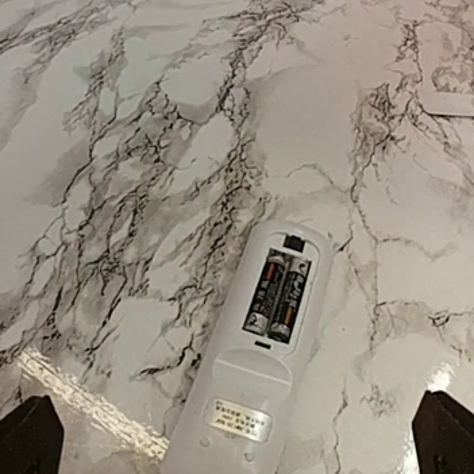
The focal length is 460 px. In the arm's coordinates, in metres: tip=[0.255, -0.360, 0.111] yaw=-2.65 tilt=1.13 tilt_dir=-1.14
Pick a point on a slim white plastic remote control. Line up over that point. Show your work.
Slim white plastic remote control: at (222, 457)
Spot straight below the gripper: (214, 463)
Offset right in the image ≈ 0.002 m
Offset up in the image ≈ 0.002 m
Image right, in the arm's axes = (cos(yaw), sin(yaw)) = (cos(-2.65), sin(-2.65)) = (-0.882, -0.472)
Image up, in the arm's axes = (-sin(yaw), cos(yaw)) = (0.472, -0.882)
Move = offset right × image right + offset up × image up = 0.002 × (-0.882, -0.472) + 0.002 × (0.472, -0.882) = (-0.001, -0.003) m
New position = tip + move = (0.255, -0.360) + (-0.001, -0.003) = (0.254, -0.363) m
Length of the move = √((-0.001)² + (-0.003)²) = 0.003 m
Lined up to begin with (within 0.02 m)? 0.003 < 0.02, so yes
